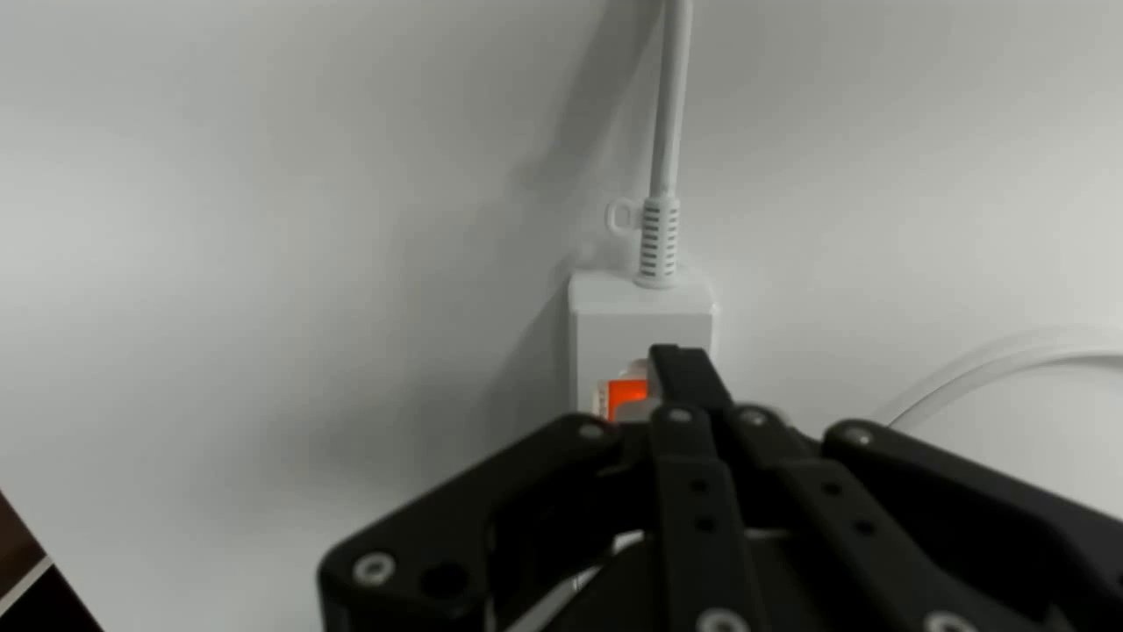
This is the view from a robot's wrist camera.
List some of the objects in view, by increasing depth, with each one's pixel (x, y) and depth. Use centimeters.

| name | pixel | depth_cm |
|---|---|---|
| white power strip | [614, 321] | 20.6 |
| white cable | [660, 217] | 20.9 |
| white cable | [990, 364] | 25.3 |

